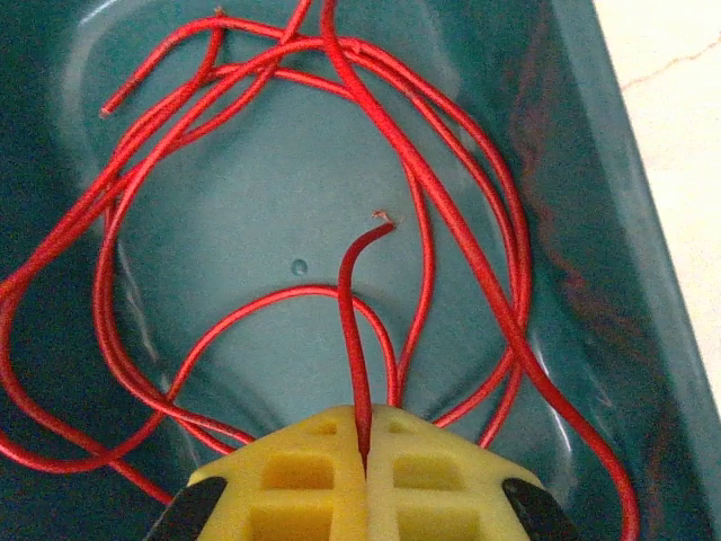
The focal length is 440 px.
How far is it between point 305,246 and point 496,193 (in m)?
0.062

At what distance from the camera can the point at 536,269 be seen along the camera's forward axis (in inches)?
4.98

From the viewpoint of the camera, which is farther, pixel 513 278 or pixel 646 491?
pixel 513 278

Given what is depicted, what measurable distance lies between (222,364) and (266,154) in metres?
0.075

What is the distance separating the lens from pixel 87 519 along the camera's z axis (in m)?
0.131

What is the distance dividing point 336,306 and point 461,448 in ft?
0.261

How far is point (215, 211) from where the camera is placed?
0.497ft

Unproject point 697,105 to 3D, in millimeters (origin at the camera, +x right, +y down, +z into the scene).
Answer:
(93, -45, 120)

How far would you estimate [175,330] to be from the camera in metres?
0.159

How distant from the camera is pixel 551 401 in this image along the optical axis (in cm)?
8.8

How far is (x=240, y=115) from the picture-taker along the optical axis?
0.146 m

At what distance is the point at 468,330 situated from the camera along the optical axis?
137 mm

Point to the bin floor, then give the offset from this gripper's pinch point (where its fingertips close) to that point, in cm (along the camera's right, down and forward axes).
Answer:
[282, 180], offset (-2.6, -6.3, 5.2)

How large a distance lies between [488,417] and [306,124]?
0.358ft

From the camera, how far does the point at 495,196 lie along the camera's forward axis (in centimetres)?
12.8

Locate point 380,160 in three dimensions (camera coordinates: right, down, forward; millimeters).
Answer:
(7, -34, 138)

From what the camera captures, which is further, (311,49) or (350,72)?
(311,49)

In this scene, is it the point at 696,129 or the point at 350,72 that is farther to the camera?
the point at 696,129
